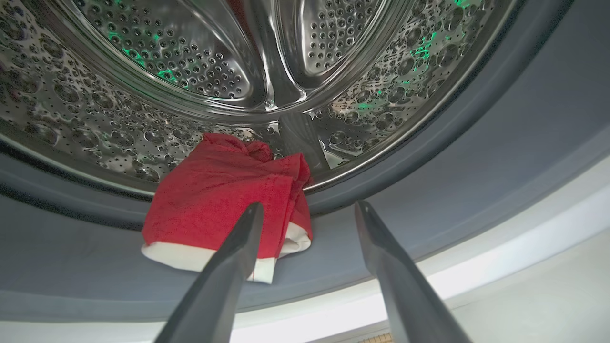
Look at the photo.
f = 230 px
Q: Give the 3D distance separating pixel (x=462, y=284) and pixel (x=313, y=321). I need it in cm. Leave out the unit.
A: 11.4
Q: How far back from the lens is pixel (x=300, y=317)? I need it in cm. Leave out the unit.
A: 18.7
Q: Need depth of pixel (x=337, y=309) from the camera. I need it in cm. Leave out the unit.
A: 18.6
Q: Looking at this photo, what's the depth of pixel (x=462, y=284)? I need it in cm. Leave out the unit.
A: 15.4
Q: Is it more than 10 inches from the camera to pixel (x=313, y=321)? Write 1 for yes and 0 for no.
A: 0
